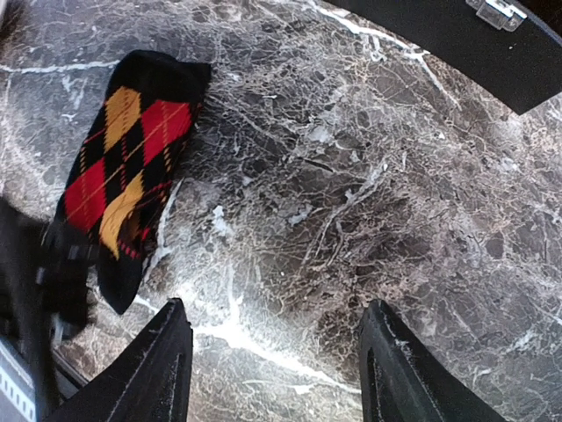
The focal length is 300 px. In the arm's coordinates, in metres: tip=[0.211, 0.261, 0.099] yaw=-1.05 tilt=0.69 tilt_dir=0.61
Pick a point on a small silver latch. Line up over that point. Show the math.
Small silver latch: pixel (502, 15)
Spot straight below the gripper: (289, 276)
Error right in the image ≈ 0.111 m
Error up in the image ≈ 0.128 m
Image right, in the arm's axes = (cos(yaw), sin(yaw)) = (cos(-1.05), sin(-1.05)) = (0.498, -0.867)
Image up, in the arm's axes = (-sin(yaw), cos(yaw)) = (0.867, 0.498)
Move = error right * image right + error up * image up = 0.111 * (0.498, -0.867) + 0.128 * (0.867, 0.498) = (0.166, -0.032) m
Target = tip + move = (0.211, 0.261) + (0.166, -0.032) = (0.377, 0.229) m
Length of the move = sqrt(0.166^2 + (-0.032)^2) = 0.169 m
Already lined up (within 0.02 m)? 0.169 >= 0.02, so no
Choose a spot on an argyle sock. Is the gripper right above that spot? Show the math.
Argyle sock: pixel (114, 198)
Spot straight below the gripper: (289, 276)
Error right in the image ≈ -0.106 m
Error up in the image ≈ 0.046 m
Image right, in the arm's axes = (cos(yaw), sin(yaw)) = (cos(-1.05), sin(-1.05)) = (0.498, -0.867)
Image up, in the arm's axes = (-sin(yaw), cos(yaw)) = (0.867, 0.498)
Move = error right * image right + error up * image up = -0.106 * (0.498, -0.867) + 0.046 * (0.867, 0.498) = (-0.013, 0.115) m
Target = tip + move = (0.211, 0.261) + (-0.013, 0.115) = (0.198, 0.376) m
Length of the move = sqrt((-0.013)^2 + 0.115^2) = 0.116 m
Lined up (within 0.02 m)? 0.116 >= 0.02, so no
